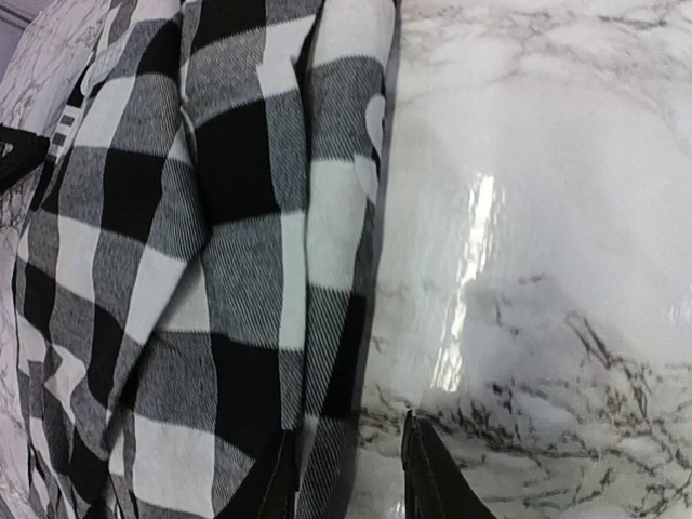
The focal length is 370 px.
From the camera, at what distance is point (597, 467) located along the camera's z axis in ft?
0.261

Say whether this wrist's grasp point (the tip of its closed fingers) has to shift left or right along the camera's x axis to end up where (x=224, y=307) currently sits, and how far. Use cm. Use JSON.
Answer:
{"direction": "left", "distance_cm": 3.7}

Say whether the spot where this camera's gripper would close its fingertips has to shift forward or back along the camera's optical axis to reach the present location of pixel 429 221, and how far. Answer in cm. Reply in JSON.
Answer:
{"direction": "forward", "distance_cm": 1.8}

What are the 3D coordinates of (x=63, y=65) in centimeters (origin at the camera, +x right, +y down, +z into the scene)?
(-27.2, -19.0, 26.7)

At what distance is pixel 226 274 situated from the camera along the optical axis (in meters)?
0.117

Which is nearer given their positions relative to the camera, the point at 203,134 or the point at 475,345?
the point at 475,345

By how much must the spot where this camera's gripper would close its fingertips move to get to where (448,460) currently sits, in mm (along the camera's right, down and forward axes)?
(23, -7, -23)

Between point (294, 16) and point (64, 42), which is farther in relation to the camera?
point (64, 42)

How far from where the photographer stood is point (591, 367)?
8.6cm

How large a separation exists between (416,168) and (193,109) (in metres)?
0.087

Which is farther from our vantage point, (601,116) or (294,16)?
(294,16)

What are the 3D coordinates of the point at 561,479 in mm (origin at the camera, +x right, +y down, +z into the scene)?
(67, 67, 84)

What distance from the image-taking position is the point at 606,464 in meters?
0.079

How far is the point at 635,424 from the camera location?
77 mm

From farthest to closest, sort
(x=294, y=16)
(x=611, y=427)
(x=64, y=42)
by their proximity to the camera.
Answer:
(x=64, y=42) → (x=294, y=16) → (x=611, y=427)

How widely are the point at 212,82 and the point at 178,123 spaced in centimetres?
2.1

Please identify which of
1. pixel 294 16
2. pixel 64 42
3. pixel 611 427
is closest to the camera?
pixel 611 427

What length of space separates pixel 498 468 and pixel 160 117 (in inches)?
6.75

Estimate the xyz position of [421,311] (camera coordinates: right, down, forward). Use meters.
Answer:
(0.025, 0.017, 0.109)

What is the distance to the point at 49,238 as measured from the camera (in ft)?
0.519

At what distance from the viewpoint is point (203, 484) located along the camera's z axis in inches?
4.58

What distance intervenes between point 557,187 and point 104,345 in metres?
0.182

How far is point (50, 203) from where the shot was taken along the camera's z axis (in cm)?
15.6

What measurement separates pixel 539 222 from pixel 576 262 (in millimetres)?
16

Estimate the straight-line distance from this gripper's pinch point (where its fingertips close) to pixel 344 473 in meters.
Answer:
0.027

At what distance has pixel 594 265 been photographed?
9.0 cm
